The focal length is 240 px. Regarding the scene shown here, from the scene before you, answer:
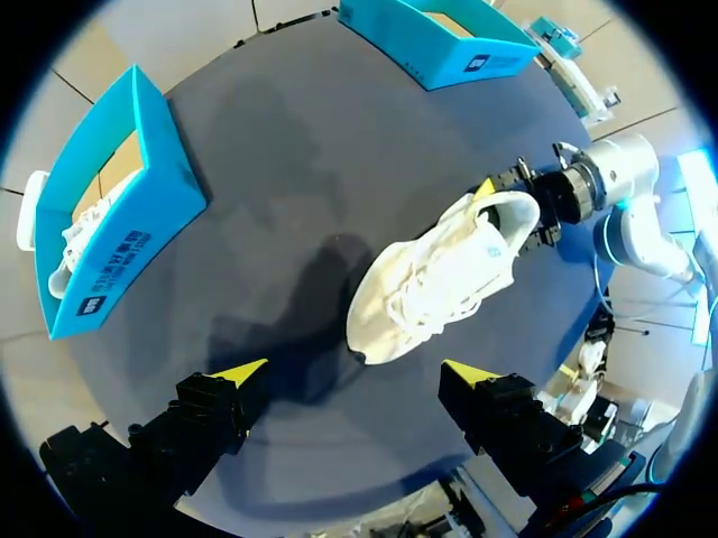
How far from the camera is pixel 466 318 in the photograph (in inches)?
12.86

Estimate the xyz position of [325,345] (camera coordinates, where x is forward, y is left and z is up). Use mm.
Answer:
(301, 41, -94)

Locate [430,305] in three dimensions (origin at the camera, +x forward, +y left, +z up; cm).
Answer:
(22.2, -7.1, -3.0)

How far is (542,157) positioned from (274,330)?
61.6cm

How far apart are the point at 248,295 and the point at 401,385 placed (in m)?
0.247

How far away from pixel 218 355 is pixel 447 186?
41.6cm

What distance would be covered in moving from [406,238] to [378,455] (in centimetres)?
35.4

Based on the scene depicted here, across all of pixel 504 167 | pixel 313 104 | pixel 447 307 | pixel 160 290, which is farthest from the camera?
pixel 504 167

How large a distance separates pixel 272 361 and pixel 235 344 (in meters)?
0.057

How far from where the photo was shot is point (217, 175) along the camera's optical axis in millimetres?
278

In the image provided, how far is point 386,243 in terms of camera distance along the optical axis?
1.016 feet

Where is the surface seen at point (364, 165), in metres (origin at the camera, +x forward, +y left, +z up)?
(0.305, -0.010, 0.151)

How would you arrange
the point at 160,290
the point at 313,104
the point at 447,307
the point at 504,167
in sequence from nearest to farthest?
the point at 447,307
the point at 160,290
the point at 313,104
the point at 504,167

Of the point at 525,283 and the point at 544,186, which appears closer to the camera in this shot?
the point at 544,186

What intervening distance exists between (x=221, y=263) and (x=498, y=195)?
1.195ft

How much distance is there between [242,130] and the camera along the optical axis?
0.281m

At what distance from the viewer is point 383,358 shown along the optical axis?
246 millimetres

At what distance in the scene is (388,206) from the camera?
12.20 inches

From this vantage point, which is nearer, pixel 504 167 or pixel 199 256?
pixel 199 256

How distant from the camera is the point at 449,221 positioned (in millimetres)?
251

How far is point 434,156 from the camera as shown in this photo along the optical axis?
0.319 metres

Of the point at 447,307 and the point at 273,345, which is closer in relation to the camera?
the point at 447,307

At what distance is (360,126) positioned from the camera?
304mm
